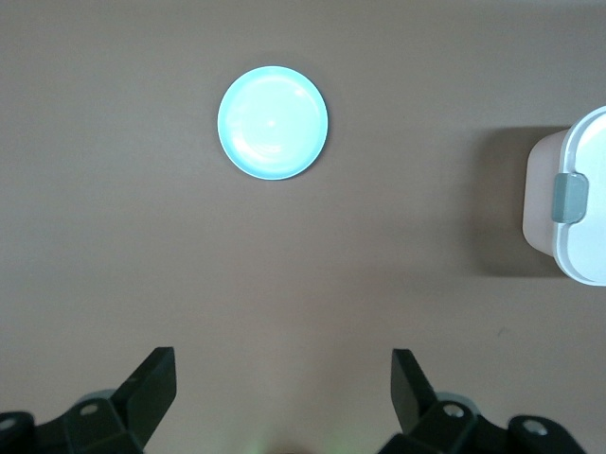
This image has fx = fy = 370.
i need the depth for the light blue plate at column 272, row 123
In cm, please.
62.2 cm
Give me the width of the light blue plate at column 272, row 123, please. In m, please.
0.184 m
